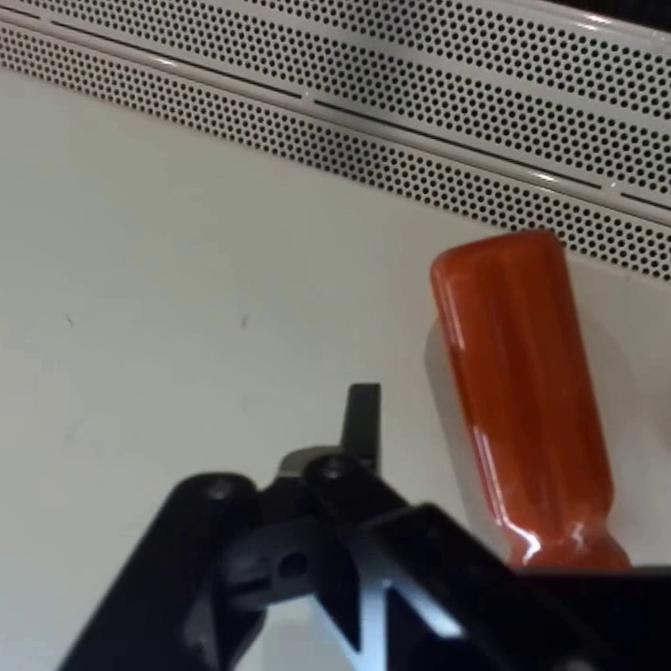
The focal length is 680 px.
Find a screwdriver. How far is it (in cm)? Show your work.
Location: (527, 402)
Opposite edges: (465, 422), (594, 395)
Apparent size = √((594 - 465)² + (422 - 395)²) = 132 px
Physical size ≈ 2.8 cm
Depth = focal length · physical size / apparent size = 680 · 2.8 / 132 = 14.4 cm
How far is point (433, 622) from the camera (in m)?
0.082
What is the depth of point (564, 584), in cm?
9.3
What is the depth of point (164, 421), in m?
0.186
